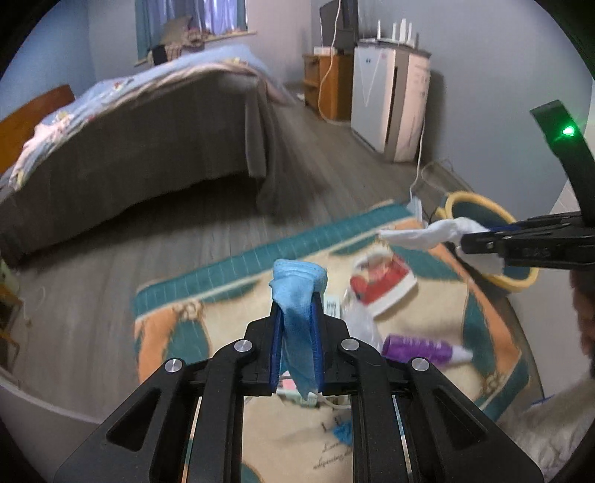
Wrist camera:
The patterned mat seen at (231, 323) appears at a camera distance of 282mm.
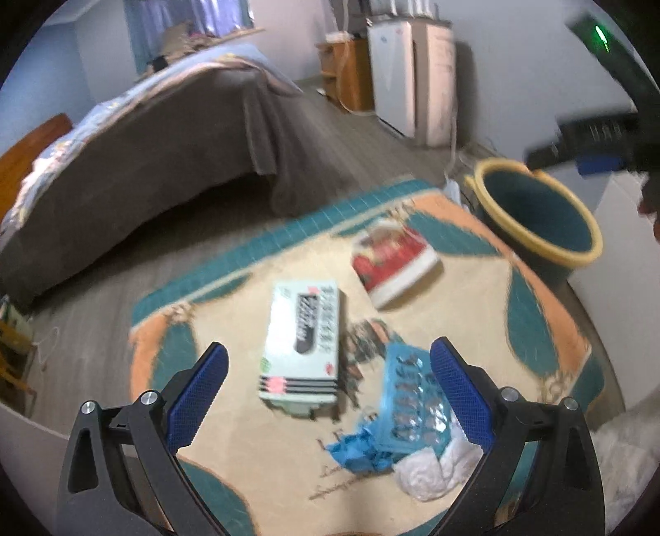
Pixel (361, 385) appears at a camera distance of 218mm.
